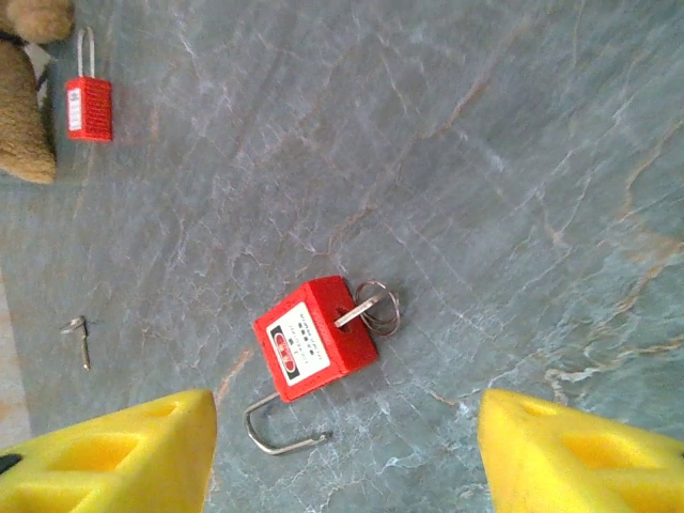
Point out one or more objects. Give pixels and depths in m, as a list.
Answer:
- key (358,310): 0.146 m

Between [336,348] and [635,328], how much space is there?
9.4cm

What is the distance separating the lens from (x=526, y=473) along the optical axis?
72 mm

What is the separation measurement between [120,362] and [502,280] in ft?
1.098

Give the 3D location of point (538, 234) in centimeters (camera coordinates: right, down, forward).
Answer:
(5.8, -0.6, 12.6)

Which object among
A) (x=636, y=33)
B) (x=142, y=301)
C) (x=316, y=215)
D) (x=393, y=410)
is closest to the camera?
(x=636, y=33)

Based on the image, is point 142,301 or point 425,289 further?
point 142,301

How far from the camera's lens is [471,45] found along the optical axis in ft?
0.443

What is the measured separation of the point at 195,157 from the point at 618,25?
0.704 ft

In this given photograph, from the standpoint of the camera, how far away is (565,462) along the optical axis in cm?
6.2

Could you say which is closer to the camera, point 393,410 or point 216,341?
point 393,410

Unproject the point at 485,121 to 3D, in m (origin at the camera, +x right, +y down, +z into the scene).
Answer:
(0.045, -0.042, 0.134)

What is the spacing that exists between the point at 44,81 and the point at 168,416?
501 millimetres

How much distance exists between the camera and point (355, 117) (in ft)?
0.552

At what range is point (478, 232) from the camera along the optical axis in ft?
0.454

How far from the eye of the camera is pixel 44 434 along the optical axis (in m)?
0.538

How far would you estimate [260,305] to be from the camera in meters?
0.218

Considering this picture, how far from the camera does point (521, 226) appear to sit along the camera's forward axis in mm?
129
